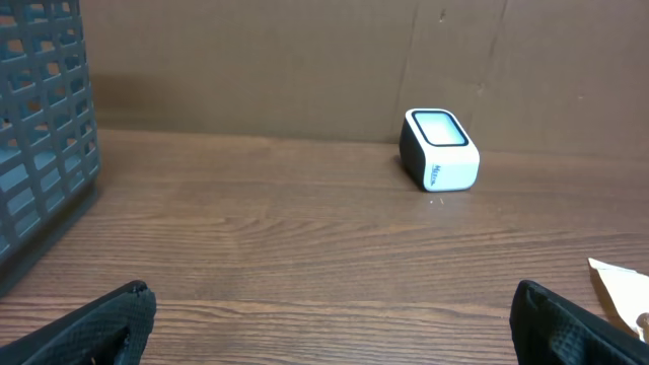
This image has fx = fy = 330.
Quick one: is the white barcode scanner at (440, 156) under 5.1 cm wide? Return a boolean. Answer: false
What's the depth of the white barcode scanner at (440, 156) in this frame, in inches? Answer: That's 18.5 in.
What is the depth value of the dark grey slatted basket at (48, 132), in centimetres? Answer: About 30.1 cm.
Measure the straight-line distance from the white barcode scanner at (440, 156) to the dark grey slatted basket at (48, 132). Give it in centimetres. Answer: It's about 45.3 cm.
